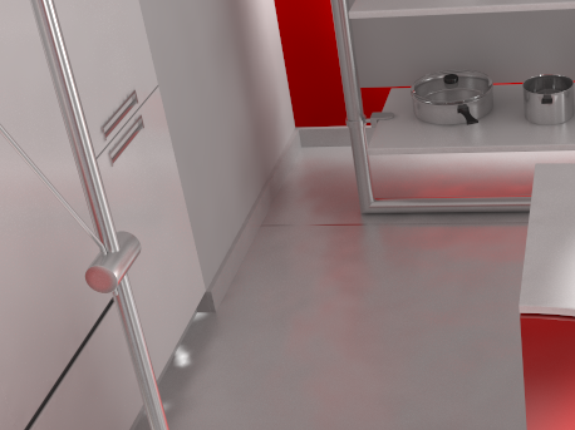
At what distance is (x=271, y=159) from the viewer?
4.64m

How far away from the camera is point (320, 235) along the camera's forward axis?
429cm

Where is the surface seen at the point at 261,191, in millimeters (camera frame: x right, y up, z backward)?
(-100, 95, -4490)

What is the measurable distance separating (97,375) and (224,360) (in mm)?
656

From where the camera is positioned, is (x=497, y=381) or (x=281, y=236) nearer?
(x=497, y=381)

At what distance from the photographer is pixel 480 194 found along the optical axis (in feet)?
14.4

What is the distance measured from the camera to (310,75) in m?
4.83

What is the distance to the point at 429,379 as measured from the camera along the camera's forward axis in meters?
3.41

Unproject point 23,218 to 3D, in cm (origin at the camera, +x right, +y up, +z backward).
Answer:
(-63, -1, -274)

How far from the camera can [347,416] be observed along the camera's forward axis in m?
3.33

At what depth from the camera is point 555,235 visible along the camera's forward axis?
237 cm

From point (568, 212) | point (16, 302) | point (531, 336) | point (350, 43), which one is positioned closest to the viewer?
point (531, 336)

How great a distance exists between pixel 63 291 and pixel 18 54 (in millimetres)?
613

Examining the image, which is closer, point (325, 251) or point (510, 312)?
point (510, 312)

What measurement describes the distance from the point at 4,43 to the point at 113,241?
6.94ft

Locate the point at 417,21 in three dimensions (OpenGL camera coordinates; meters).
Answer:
(0.50, 0.75, -4.27)

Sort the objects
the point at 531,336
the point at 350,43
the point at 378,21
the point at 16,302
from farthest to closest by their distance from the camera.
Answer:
the point at 378,21 → the point at 350,43 → the point at 16,302 → the point at 531,336

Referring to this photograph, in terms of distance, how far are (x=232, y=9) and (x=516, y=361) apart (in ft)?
5.64

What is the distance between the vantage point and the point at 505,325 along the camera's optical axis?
359 cm

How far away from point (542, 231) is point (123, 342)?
54.6 inches

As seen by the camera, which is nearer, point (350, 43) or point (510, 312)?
point (510, 312)

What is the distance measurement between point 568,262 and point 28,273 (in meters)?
1.30

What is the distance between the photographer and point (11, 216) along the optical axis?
2696 mm
